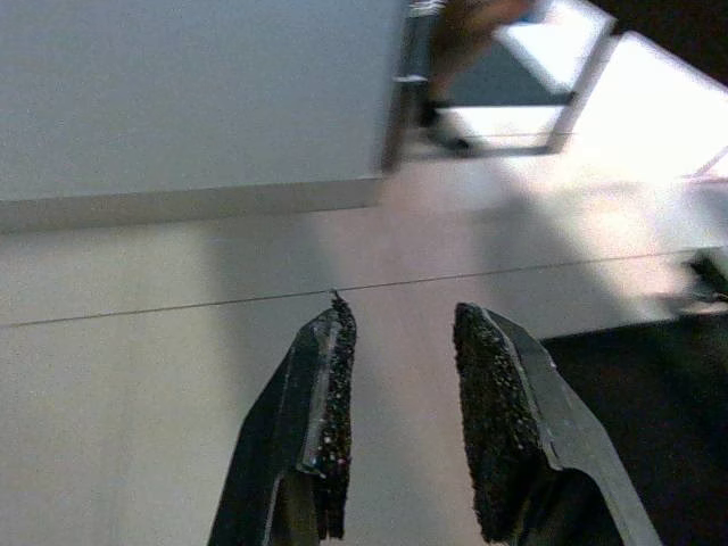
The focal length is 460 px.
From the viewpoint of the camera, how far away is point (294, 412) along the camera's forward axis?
0.072 m

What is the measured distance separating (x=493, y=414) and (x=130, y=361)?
3.050 feet

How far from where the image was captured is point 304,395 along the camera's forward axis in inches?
2.94

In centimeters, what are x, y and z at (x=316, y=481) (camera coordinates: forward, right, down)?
(6.7, -0.7, 3.1)

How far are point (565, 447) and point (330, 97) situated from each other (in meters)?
0.987

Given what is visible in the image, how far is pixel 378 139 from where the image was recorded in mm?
1067

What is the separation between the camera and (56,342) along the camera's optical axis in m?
0.874

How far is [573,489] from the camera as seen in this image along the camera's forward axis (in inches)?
2.57

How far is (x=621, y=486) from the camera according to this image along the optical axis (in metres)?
0.062

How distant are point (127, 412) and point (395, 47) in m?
0.862

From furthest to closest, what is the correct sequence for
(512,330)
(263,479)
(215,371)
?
(215,371) → (512,330) → (263,479)

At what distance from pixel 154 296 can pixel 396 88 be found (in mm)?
682

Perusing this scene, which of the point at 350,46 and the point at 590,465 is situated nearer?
the point at 590,465

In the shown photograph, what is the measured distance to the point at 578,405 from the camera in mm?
75

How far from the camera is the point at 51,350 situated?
2.837 feet

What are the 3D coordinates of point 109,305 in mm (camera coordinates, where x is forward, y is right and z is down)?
(933, -521, 77)

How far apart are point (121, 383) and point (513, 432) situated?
3.029ft

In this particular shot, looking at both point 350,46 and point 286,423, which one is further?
point 350,46

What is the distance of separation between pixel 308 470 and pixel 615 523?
0.042 metres

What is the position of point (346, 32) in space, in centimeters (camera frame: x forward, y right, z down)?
(88.3, -3.4, -45.7)

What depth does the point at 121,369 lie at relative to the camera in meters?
0.857

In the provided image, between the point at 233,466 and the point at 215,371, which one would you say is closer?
the point at 233,466

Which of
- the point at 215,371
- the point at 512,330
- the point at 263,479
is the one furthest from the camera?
the point at 215,371
